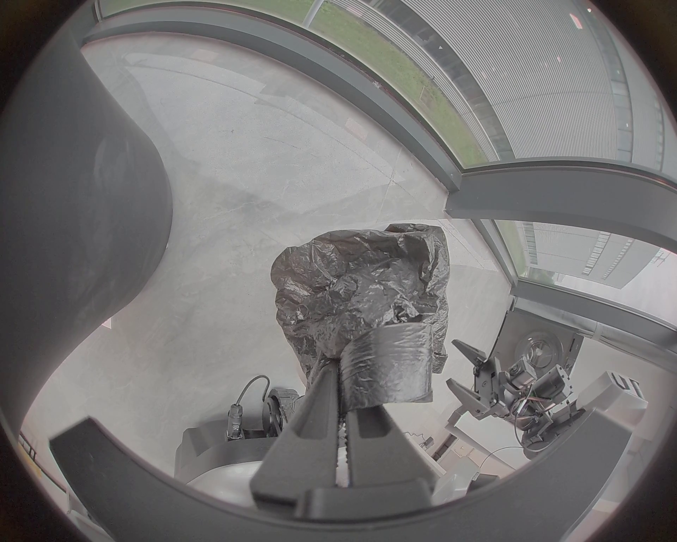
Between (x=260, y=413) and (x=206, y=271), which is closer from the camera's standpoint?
(x=206, y=271)

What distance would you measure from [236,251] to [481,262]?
1067mm

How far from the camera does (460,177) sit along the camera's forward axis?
0.52 meters

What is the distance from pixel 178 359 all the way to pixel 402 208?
66.3cm

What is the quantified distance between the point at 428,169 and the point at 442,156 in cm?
5.9

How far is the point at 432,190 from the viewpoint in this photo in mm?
524

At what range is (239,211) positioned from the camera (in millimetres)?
304

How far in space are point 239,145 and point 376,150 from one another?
1.036 feet

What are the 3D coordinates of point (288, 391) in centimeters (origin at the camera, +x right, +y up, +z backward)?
(-12.0, -28.8, -38.8)

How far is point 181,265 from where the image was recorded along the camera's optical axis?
272 mm

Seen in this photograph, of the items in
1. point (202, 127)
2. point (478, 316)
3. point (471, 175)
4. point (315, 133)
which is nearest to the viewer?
point (202, 127)

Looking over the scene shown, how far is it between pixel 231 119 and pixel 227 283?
318 mm

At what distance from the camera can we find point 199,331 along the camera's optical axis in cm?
30.8

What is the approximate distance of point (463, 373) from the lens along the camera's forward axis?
3.709 ft

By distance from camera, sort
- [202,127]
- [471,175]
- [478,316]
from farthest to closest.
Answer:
1. [478,316]
2. [471,175]
3. [202,127]

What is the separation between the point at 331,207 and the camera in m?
0.39

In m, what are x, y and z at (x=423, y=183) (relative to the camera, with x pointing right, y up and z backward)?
(0.260, 0.274, -0.500)

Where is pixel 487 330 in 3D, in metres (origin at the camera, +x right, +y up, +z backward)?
(1.159, -0.450, -1.154)

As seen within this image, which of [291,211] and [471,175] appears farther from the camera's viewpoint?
[471,175]

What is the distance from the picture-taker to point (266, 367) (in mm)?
392

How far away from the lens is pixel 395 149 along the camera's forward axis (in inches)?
16.89

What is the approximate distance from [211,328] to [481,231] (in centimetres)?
105.9
